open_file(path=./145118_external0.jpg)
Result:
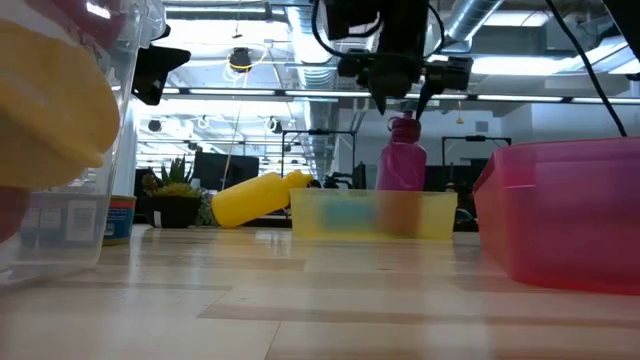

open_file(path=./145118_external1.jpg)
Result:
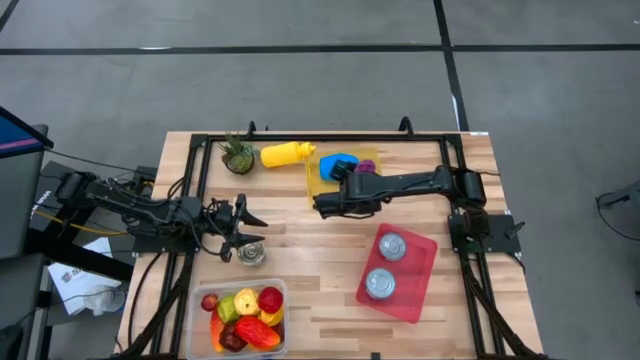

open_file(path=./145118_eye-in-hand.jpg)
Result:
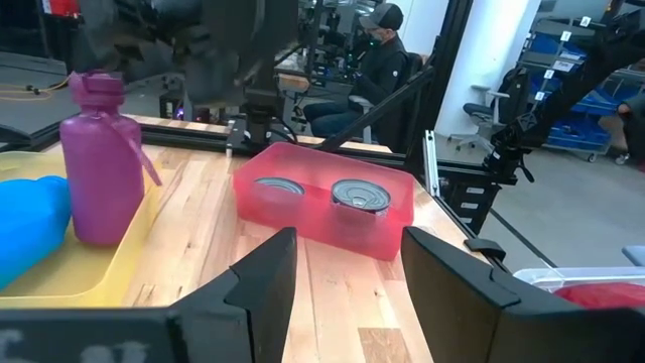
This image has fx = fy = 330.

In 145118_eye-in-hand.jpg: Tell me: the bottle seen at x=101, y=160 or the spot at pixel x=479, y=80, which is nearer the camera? bottle seen at x=101, y=160
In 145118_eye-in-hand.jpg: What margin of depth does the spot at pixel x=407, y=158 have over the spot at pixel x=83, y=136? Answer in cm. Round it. 45
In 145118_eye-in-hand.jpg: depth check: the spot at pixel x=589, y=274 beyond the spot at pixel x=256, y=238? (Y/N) N.
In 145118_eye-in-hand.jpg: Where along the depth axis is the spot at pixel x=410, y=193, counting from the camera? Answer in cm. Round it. 51
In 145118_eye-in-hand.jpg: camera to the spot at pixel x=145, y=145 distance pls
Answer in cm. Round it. 66
